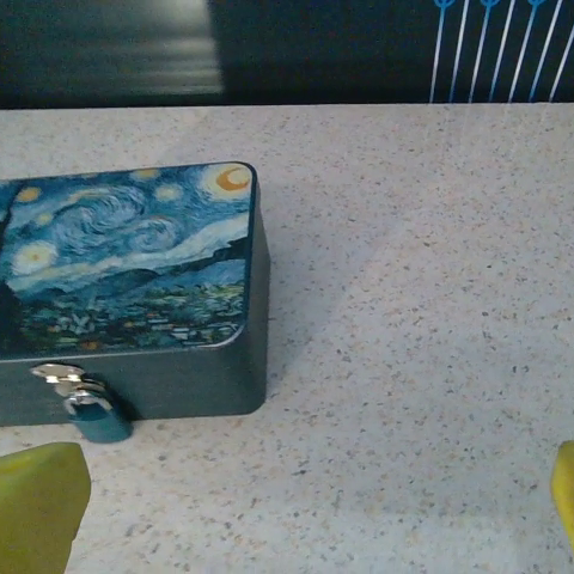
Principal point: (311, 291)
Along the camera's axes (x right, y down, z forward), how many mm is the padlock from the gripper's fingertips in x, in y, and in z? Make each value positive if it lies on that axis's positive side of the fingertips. [-111, 23, 139]
